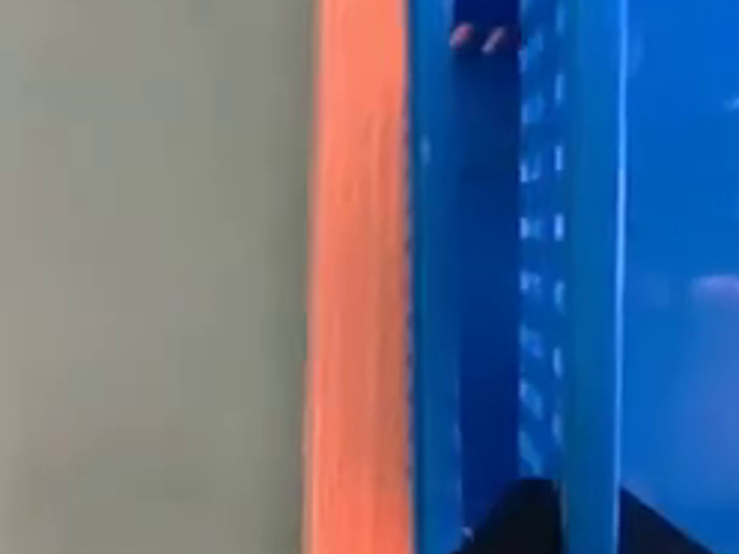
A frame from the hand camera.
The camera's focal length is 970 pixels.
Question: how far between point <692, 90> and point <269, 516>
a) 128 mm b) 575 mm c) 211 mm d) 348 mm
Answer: a) 128 mm

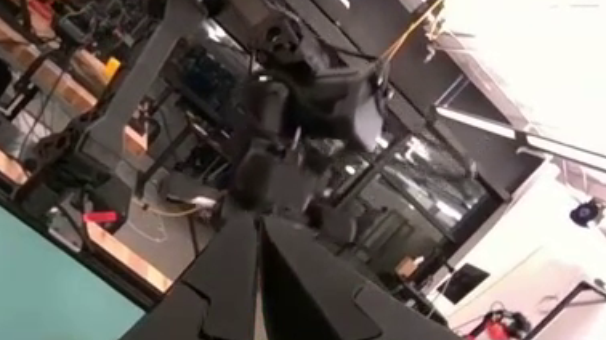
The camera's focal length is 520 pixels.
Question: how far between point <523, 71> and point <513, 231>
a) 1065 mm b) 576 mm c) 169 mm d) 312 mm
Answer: a) 1065 mm

